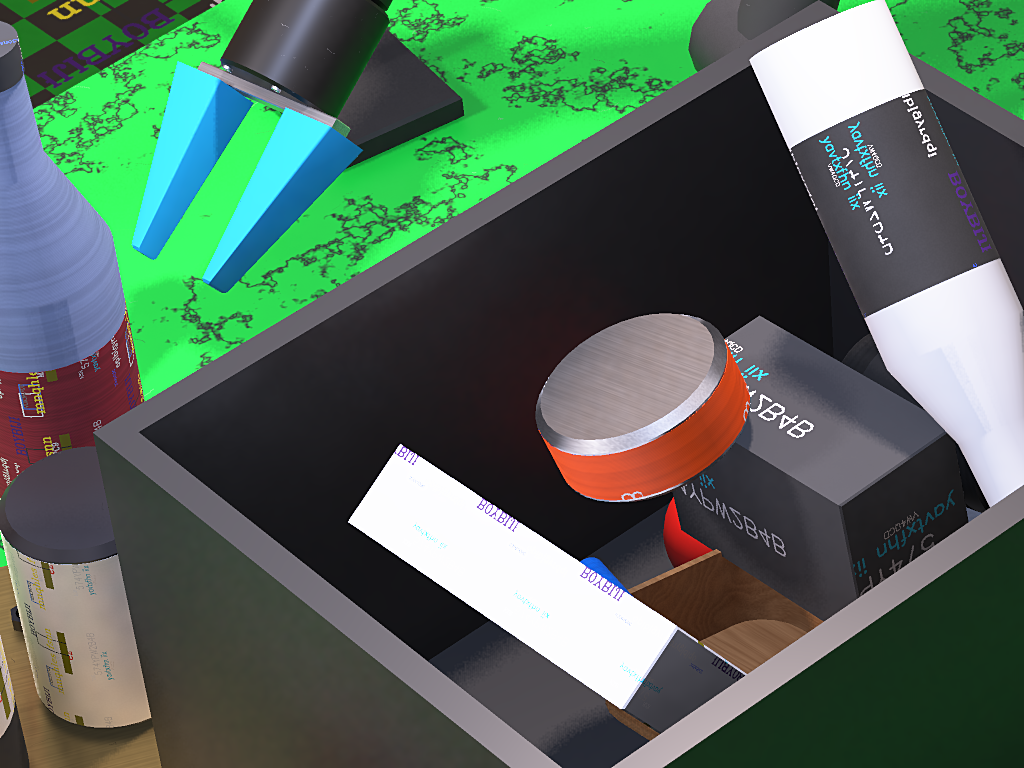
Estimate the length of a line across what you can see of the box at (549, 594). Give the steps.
Actual size: about 3.8 cm
Edge pixels: (520, 639), (573, 558)
Size in pixels = sqrt((573 - 520)^2 + (639 - 558)^2) = 97 px
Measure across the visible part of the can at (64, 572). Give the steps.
Actual size: about 12.3 cm
Edge pixels: (41, 459), (97, 728)
Size in pixels = sqrt((97 - 41)^2 + (728 - 459)^2) = 275 px
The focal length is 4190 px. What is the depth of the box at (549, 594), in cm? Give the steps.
Depth = focal length * actual size / size in pixels = 4190 * 3.8 / 97 = 164.1 cm
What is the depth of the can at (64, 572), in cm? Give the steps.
Depth = focal length * actual size / size in pixels = 4190 * 12.3 / 275 = 187.4 cm
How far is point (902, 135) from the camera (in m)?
1.675
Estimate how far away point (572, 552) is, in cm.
190.9
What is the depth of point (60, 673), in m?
1.844
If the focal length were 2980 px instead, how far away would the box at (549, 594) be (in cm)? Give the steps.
Depth = focal length * actual size / size in pixels = 2980 * 3.8 / 97 = 116.7 cm
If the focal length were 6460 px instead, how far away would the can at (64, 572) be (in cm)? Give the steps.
Depth = focal length * actual size / size in pixels = 6460 * 12.3 / 275 = 288.9 cm
